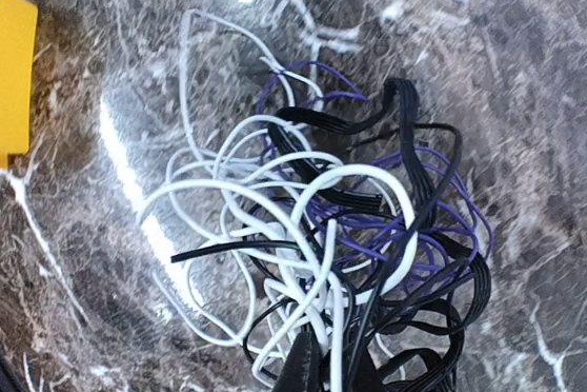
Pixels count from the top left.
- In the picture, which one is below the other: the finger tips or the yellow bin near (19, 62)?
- The finger tips.
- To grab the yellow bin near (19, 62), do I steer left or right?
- Left.
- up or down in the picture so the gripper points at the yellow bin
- Up.
